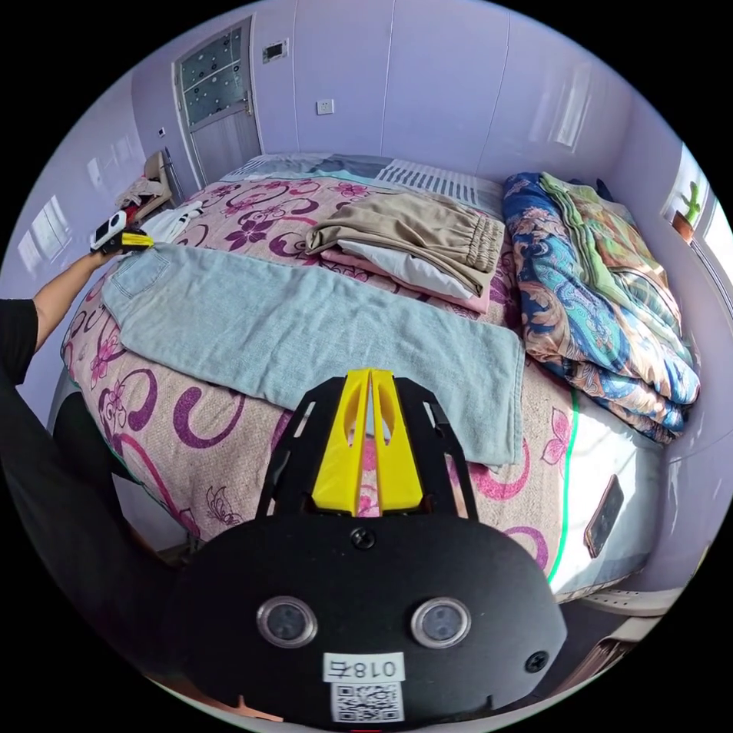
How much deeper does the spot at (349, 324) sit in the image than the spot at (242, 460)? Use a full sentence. The camera's distance to the spot at (349, 324) is greater than its distance to the spot at (242, 460) by 107mm.
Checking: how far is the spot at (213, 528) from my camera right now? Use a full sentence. The spot at (213, 528) has a depth from the camera of 210mm.
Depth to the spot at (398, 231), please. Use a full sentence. In this image, the depth of the spot at (398, 231) is roughly 378mm.
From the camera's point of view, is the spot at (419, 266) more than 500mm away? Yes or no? no
